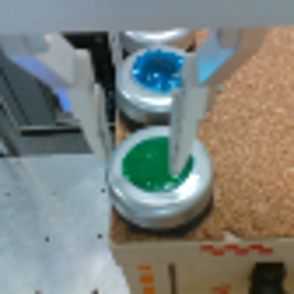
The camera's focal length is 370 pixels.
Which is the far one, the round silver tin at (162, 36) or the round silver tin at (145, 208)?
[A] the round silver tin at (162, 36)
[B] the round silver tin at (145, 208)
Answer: [A] the round silver tin at (162, 36)
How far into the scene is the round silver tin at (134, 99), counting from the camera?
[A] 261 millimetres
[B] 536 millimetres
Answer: [A] 261 millimetres
